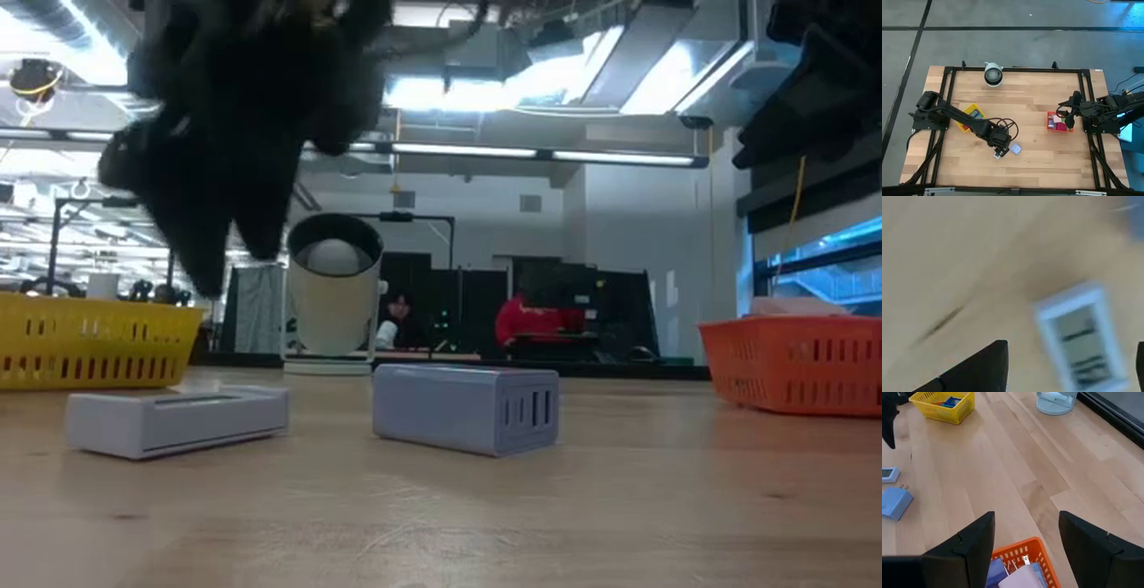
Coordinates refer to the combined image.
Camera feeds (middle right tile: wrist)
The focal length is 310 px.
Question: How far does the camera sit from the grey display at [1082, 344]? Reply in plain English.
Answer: I'd estimate 6 in.

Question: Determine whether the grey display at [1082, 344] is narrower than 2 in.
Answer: Yes

